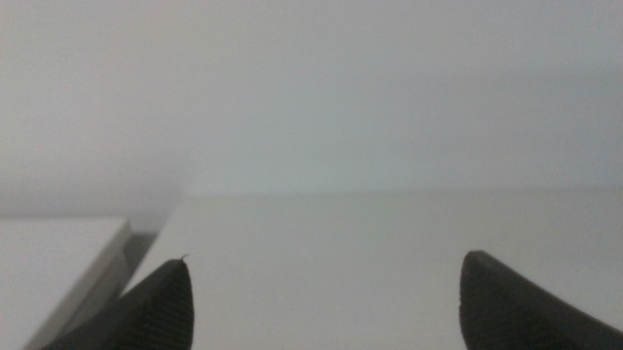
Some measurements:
what depth is pixel (357, 128) at
Tell me briefly.
Answer:
Looks like 61.1 cm.
what depth is pixel (132, 311) at
Answer in a sentence.
Answer:
I'd say 8.8 cm.
Of pixel (588, 253) and pixel (99, 38), which one is farther from the camera? Tell me briefly.
Answer:
Probably pixel (99, 38).
So how far away from us is pixel (377, 113) in this picture? Tell me briefly.
Answer:
60.2 cm from the camera.
Tell me how far it is between pixel (588, 253) and pixel (132, 311). Answer in a sentence.
Answer:
I get 53.2 cm.
What's the camera's distance to pixel (487, 25)? Tell me briefly.
Answer:
Roughly 55.3 cm from the viewpoint.
Work out how far pixel (161, 77) is from the camera's viewpoint. Answer in a sentence.
Answer:
I'd say 59.1 cm.
